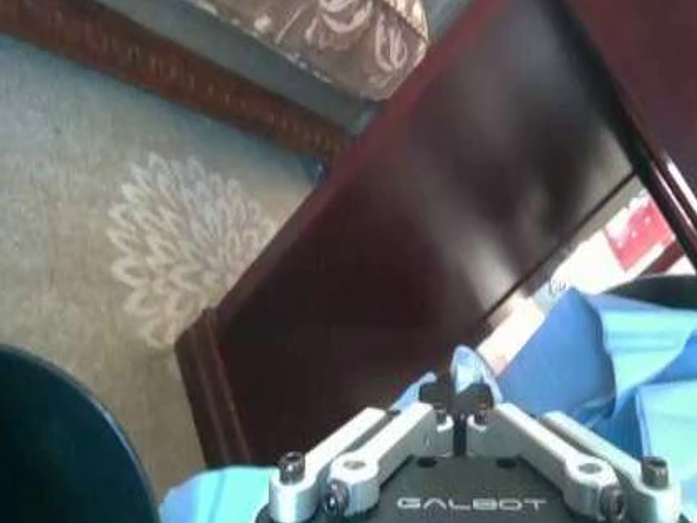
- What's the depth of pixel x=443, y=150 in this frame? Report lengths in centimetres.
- Roughly 68.1 cm.
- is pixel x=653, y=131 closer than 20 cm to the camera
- No.
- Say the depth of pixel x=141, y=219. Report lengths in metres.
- Roughly 0.937 m.
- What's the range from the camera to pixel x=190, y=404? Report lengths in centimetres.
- Roughly 83.3 cm.
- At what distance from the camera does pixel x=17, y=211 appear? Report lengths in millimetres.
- Roughly 780 mm.
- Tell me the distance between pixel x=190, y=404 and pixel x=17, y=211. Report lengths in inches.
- Roughly 11.7 in.
